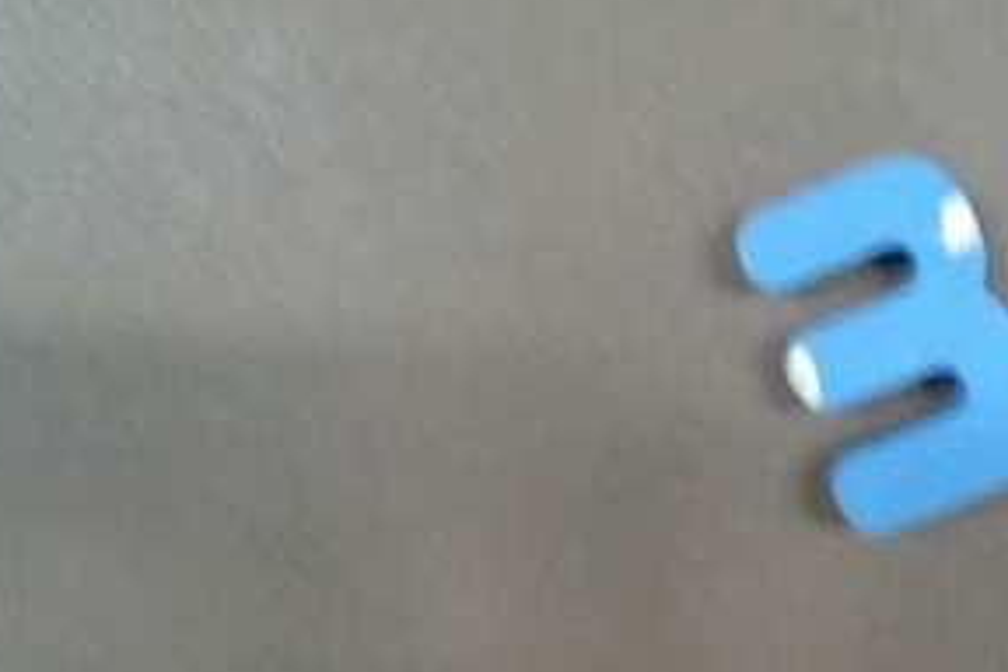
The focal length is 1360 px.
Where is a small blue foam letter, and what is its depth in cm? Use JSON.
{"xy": [936, 327], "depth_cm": 13.8}
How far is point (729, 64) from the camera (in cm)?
14.4
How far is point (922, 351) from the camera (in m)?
0.14
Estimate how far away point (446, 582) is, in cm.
15.3
